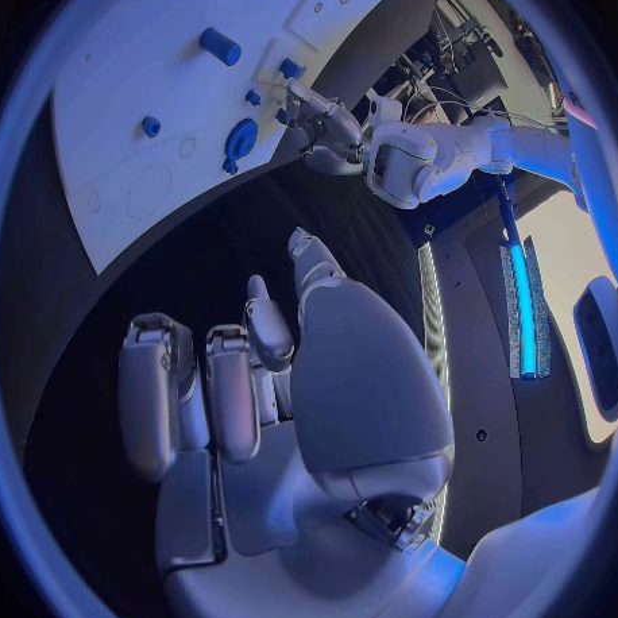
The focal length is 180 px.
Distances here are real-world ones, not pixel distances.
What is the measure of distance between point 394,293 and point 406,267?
650mm

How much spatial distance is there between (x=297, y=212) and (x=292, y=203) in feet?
0.153

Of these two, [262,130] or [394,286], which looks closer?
[262,130]

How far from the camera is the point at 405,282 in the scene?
1569 millimetres

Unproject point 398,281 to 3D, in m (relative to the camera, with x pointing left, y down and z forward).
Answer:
(-0.772, -0.192, 1.448)

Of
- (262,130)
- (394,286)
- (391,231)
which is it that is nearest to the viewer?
(262,130)

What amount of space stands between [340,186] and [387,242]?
2.090 feet

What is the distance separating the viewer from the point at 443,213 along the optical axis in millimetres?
2153

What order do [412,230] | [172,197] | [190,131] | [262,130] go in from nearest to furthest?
1. [190,131]
2. [172,197]
3. [262,130]
4. [412,230]

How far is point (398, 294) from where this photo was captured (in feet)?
4.424

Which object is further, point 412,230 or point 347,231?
point 412,230

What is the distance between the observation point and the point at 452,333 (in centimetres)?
129.9

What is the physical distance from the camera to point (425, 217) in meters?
2.278

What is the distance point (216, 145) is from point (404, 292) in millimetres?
1585

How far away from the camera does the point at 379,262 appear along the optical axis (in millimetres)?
1294

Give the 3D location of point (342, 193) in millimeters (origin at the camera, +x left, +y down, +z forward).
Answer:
(-250, -702, 1264)

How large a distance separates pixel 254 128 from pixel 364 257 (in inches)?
40.58

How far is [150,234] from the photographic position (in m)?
0.200

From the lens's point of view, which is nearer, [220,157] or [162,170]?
[162,170]

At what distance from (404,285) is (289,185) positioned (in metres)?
1.209

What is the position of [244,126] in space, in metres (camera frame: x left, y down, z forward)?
(0.093, -0.213, 0.204)

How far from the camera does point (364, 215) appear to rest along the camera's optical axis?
1.422 metres

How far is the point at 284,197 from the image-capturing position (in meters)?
0.783
